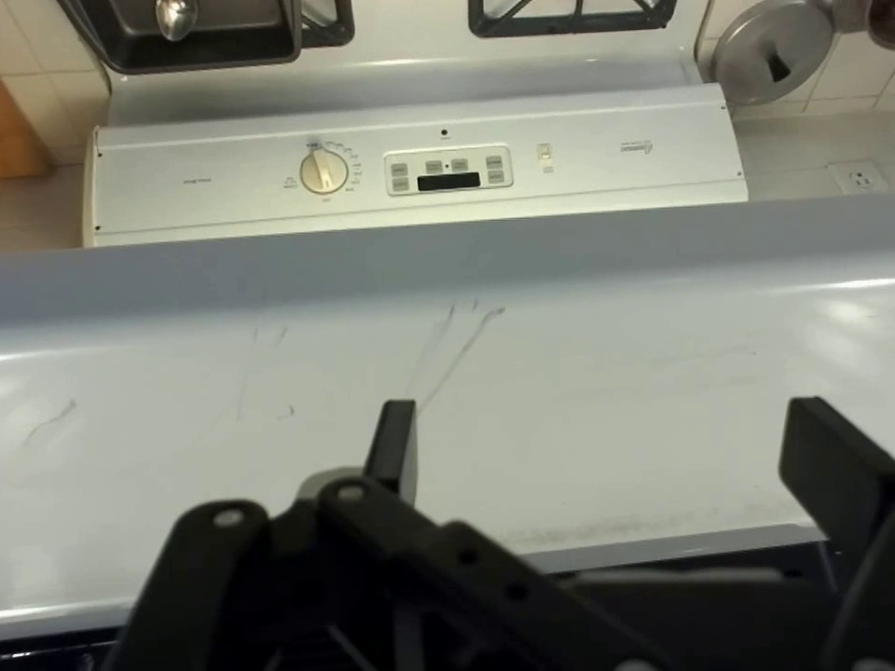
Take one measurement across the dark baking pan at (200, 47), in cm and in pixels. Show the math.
True size ≈ 23.3 cm
Edge pixels: (83, 37), (302, 37)
Apparent size = 302 - 83 = 219 px
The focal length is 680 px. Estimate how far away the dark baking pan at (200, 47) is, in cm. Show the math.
Depth = focal length · true size / apparent size = 680 · 23.3 / 219 = 72.3 cm
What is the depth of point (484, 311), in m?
0.239
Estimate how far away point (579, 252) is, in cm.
24.8
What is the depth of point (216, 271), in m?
0.240
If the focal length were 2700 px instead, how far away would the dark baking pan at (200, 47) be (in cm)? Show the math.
Depth = focal length · true size / apparent size = 2700 · 23.3 / 219 = 287.3 cm
